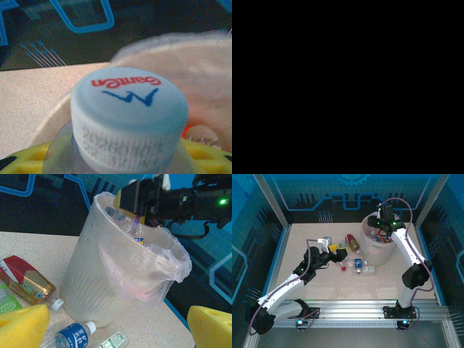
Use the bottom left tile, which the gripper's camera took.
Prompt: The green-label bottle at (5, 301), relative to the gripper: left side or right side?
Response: left

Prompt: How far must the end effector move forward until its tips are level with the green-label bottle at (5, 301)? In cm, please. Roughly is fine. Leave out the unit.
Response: 15

